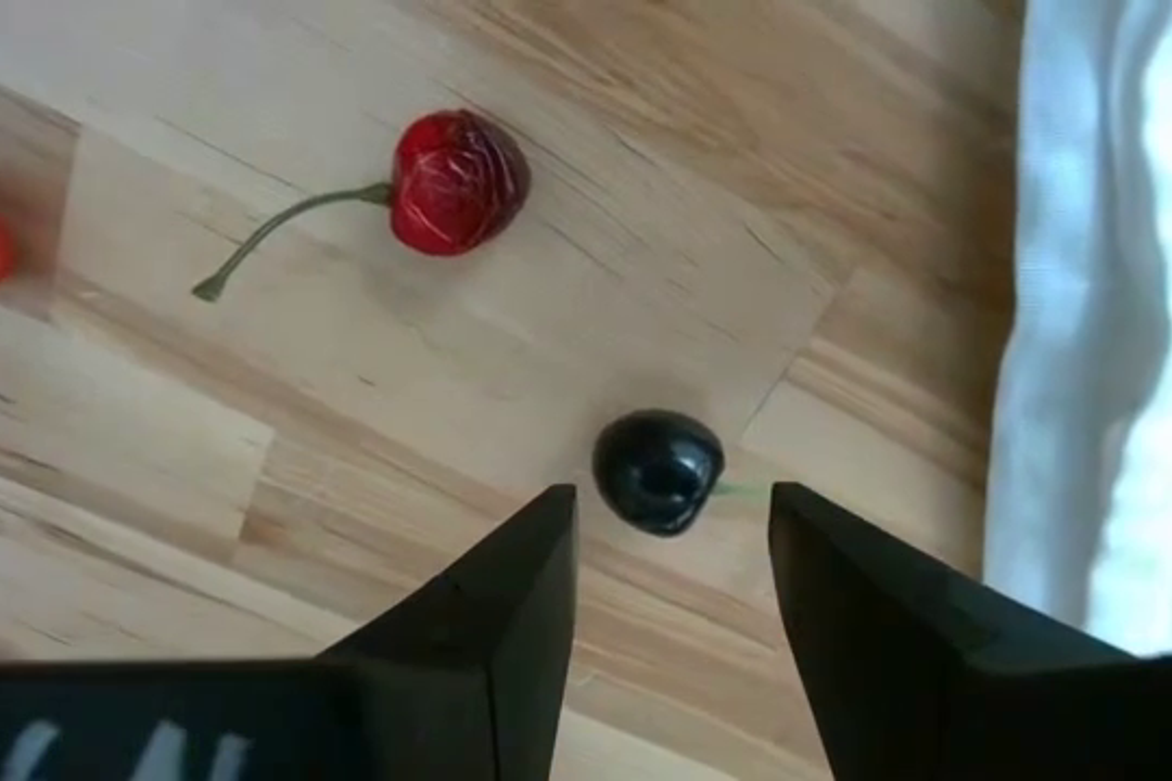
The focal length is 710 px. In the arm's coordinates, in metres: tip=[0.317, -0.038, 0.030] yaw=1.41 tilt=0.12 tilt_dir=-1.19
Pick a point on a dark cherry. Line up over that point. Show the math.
Dark cherry: at (658, 454)
Going straight down, the gripper lands at: (688, 445)
Error right in the image ~ -0.006 m
Error up in the image ~ -0.002 m
Image right, in the arm's axes = (cos(yaw), sin(yaw)) = (cos(1.41), sin(1.41)) = (0.160, 0.987)
Image up, in the arm's axes = (-sin(yaw), cos(yaw)) = (-0.987, 0.160)
Move = error right * image right + error up * image up = -0.006 * (0.160, 0.987) + (-0.002) * (-0.987, 0.160) = (0.001, -0.006) m
Goal = tip + move = (0.317, -0.038) + (0.001, -0.006) = (0.318, -0.044) m
Distance to move = sqrt(0.001**2 + (-0.006)**2) = 0.006 m
Lined up to begin with (within 0.02 m)? 0.006 < 0.02, so yes
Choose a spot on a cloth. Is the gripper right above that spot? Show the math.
Cloth: at (1140, 532)
Going straight down, the gripper lands at: (688, 445)
Error right in the image ~ 0.086 m
Error up in the image ~ -0.017 m
Image right, in the arm's axes = (cos(yaw), sin(yaw)) = (cos(1.41), sin(1.41)) = (0.160, 0.987)
Image up, in the arm's axes = (-sin(yaw), cos(yaw)) = (-0.987, 0.160)
Move = error right * image right + error up * image up = 0.086 * (0.160, 0.987) + (-0.017) * (-0.987, 0.160) = (0.031, 0.082) m
Goal = tip + move = (0.317, -0.038) + (0.031, 0.082) = (0.348, 0.044) m
Distance to move = sqrt(0.031**2 + 0.082**2) = 0.088 m
Lined up (within 0.02 m)? 0.088 >= 0.02, so no
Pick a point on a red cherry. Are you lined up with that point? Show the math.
Red cherry: at (456, 191)
Going straight down, the gripper lands at: (688, 445)
Error right in the image ~ -0.040 m
Error up in the image ~ 0.044 m
Image right, in the arm's axes = (cos(yaw), sin(yaw)) = (cos(1.41), sin(1.41)) = (0.160, 0.987)
Image up, in the arm's axes = (-sin(yaw), cos(yaw)) = (-0.987, 0.160)
Move = error right * image right + error up * image up = -0.040 * (0.160, 0.987) + 0.044 * (-0.987, 0.160) = (-0.050, -0.032) m
Goal = tip + move = (0.317, -0.038) + (-0.050, -0.032) = (0.267, -0.070) m
Distance to move = sqrt((-0.050)**2 + (-0.032)**2) = 0.059 m
Lined up (within 0.02 m)? 0.059 >= 0.02, so no
